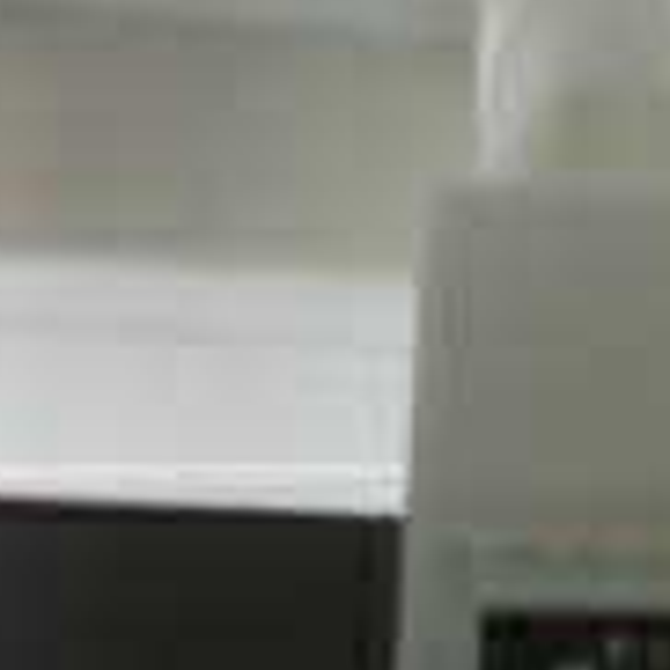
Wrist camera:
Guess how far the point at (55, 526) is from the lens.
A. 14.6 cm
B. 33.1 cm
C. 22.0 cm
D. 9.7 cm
C. 22.0 cm
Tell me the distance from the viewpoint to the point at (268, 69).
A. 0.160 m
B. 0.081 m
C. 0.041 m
A. 0.160 m
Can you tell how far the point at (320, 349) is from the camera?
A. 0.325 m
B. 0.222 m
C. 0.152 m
C. 0.152 m
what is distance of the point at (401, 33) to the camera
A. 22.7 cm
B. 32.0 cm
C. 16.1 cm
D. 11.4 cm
C. 16.1 cm
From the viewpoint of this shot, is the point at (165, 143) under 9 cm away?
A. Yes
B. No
B. No
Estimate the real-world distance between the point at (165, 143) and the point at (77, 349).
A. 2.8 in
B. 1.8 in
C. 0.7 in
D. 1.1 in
C. 0.7 in
